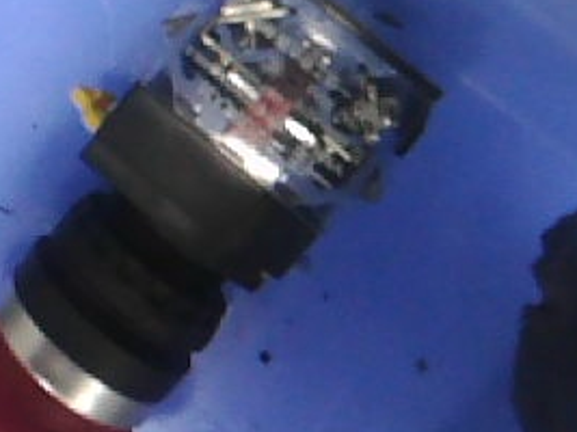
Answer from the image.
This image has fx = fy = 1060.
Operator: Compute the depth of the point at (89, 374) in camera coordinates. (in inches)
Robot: Roughly 5.9 in from the viewpoint.
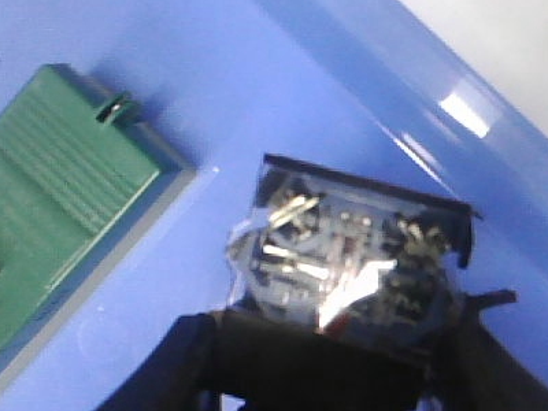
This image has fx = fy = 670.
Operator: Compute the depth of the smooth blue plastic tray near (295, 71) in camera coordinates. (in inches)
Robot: Roughly 7.9 in from the viewpoint.
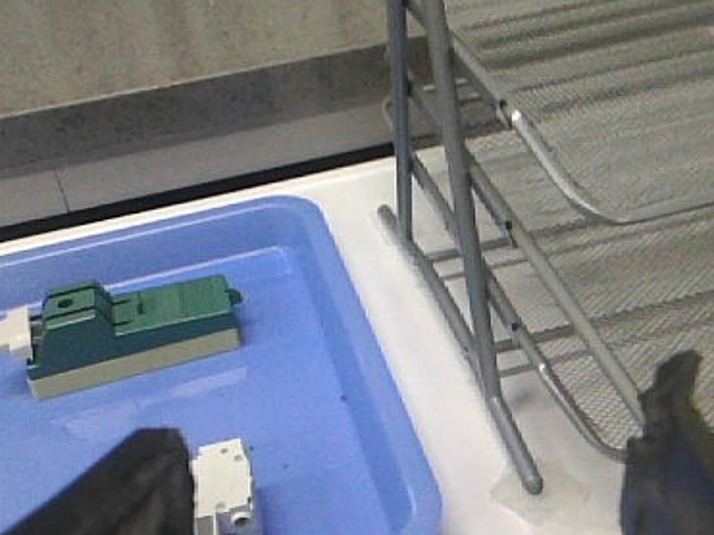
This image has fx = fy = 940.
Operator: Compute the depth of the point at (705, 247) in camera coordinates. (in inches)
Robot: Roughly 21.4 in from the viewpoint.
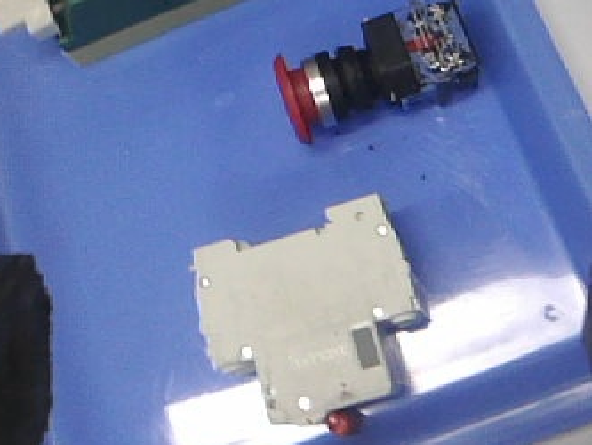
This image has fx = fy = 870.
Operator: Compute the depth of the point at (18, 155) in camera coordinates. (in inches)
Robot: Roughly 15.3 in from the viewpoint.
